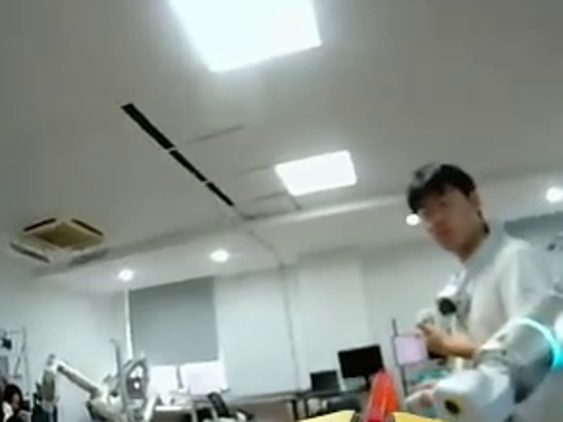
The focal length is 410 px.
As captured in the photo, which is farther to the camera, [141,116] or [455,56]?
[141,116]

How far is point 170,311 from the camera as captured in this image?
565.8cm

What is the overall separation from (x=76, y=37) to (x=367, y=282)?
4.311 meters

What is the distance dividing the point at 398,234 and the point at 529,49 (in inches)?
129.70

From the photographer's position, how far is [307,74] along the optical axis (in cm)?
222.4

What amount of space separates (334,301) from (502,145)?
2.874 m

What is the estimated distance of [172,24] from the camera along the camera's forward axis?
1.752 meters

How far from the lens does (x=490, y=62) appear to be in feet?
7.001

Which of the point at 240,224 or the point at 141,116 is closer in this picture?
the point at 141,116

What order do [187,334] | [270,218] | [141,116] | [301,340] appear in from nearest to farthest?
[141,116] < [270,218] < [301,340] < [187,334]

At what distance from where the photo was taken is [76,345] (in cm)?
483.0

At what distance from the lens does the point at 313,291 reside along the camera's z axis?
5.180 m

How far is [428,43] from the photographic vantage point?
6.551 ft

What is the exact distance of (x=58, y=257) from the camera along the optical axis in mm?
4320

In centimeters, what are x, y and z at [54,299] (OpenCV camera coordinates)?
(-310.7, 108.1, 479.7)

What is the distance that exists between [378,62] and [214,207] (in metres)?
2.152

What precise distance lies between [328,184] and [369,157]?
0.503 metres

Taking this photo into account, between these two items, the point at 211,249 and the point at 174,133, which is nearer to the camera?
the point at 174,133

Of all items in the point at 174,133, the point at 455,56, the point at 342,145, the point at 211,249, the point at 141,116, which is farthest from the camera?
the point at 211,249

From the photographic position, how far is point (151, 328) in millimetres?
5684

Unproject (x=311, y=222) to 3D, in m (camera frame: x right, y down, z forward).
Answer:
(0.311, 0.121, 4.269)

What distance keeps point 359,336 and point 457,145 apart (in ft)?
9.153

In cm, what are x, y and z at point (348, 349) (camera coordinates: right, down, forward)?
(72.5, 159.3, 445.7)
